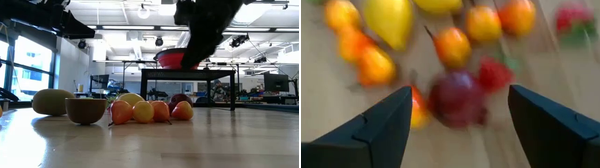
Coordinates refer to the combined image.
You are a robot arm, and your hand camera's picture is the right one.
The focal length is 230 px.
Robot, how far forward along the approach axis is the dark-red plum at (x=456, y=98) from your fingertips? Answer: Roughly 4.6 cm.
